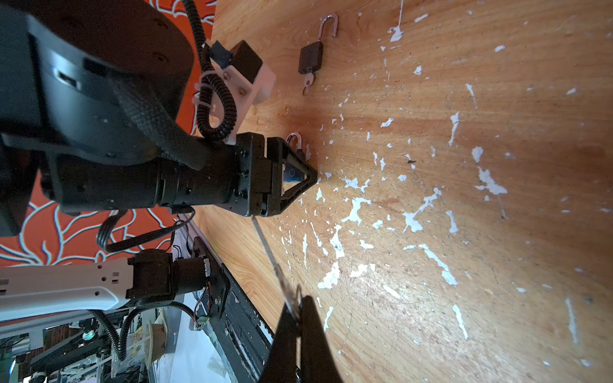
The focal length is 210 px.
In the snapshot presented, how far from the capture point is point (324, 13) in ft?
0.888

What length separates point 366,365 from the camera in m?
0.192

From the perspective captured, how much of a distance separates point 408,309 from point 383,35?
231 millimetres

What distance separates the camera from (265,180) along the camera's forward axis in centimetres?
18.3

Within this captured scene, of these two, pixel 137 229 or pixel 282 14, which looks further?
pixel 137 229

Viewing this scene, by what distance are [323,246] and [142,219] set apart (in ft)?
2.099

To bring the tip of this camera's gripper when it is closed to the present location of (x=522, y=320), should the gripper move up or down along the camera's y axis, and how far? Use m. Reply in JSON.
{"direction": "down", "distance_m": 0.024}

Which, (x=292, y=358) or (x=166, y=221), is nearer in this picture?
(x=292, y=358)

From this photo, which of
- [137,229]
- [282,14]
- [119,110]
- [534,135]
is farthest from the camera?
[137,229]

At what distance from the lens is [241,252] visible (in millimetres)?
371

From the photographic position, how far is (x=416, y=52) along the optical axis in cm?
18.3

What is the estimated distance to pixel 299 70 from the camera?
27.9 centimetres

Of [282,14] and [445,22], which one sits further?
[282,14]

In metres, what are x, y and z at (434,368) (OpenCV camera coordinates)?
(0.097, 0.124, 0.154)

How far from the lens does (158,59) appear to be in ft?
0.329

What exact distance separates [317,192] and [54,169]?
205mm

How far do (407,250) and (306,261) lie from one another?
0.121 metres

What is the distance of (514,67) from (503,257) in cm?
11.3

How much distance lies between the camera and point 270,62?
35.4 cm

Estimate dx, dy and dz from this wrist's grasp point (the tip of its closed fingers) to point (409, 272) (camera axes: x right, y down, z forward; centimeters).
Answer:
(8.9, 1.5, 7.8)

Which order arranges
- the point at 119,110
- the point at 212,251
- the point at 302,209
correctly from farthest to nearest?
the point at 212,251
the point at 302,209
the point at 119,110

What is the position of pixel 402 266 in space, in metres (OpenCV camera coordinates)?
(0.084, 0.063, 0.177)

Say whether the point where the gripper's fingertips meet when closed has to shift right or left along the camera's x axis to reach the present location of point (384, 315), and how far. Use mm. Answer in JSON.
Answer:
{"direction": "right", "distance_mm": 74}

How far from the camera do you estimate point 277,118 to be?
32.5cm

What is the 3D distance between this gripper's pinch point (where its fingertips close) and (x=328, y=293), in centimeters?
15.0

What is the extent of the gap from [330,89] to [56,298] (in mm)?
423

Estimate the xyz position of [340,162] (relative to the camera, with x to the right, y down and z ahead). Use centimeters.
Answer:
(4.4, -2.2, 23.2)
